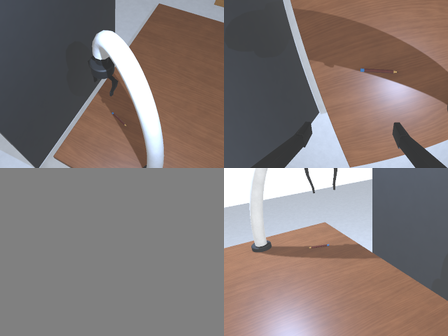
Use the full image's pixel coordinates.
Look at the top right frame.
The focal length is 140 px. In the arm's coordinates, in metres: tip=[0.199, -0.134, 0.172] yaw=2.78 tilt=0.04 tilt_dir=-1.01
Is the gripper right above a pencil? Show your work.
Pencil: pixel (377, 71)
Spot straight below the gripper: (357, 84)
Offset right in the image ≈ 0.050 m
Offset up in the image ≈ 0.036 m
Image right, in the arm's axes = (cos(yaw), sin(yaw)) = (cos(2.78), sin(2.78)) = (-0.935, 0.354)
Image up, in the arm's axes = (-sin(yaw), cos(yaw)) = (-0.354, -0.935)
Move = offset right * image right + offset up * image up = 0.050 * (-0.935, 0.354) + 0.036 * (-0.354, -0.935) = (-0.059, -0.016) m
New position = tip + move = (0.199, -0.134) + (-0.059, -0.016) = (0.140, -0.150) m
Distance to move = sqrt((-0.059)^2 + (-0.016)^2) = 0.061 m
Lined up (within 0.02 m)? 0.061 >= 0.02, so no
